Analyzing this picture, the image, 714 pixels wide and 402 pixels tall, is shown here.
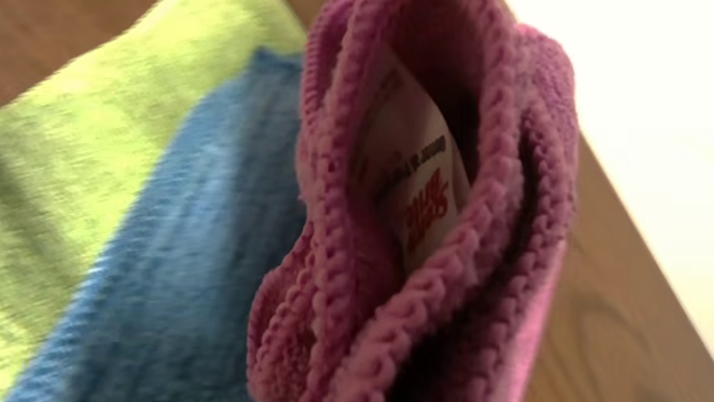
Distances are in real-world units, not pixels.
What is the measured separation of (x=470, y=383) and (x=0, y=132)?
0.416ft

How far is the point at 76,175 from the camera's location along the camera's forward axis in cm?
12.2

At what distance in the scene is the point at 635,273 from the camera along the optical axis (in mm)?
332

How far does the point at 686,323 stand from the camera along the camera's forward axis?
37.2 centimetres

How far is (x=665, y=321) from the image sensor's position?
0.35m

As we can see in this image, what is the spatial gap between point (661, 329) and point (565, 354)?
0.450 feet

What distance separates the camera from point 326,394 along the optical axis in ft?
0.21

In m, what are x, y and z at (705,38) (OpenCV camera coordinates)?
(0.205, -0.096, 0.244)

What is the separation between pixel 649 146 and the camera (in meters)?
0.30

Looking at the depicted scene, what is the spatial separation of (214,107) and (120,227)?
4.7 centimetres

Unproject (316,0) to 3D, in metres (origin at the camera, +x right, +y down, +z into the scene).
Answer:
(-0.018, -0.093, 0.201)

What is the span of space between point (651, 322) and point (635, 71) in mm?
202

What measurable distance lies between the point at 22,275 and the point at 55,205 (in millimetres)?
19

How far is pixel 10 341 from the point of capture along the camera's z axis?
109 millimetres

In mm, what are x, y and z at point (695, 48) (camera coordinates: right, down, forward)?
(204, -92, 249)

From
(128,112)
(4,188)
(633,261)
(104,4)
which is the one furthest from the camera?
(633,261)

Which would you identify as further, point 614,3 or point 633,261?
point 633,261

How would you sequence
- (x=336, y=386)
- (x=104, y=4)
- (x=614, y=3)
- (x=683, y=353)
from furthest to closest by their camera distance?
(x=683, y=353) → (x=614, y=3) → (x=104, y=4) → (x=336, y=386)

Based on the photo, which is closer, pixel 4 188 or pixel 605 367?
pixel 4 188

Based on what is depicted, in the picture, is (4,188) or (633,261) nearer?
(4,188)

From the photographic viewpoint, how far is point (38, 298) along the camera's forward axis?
0.366ft

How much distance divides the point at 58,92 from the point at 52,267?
5.1 cm

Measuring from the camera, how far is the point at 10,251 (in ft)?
0.36
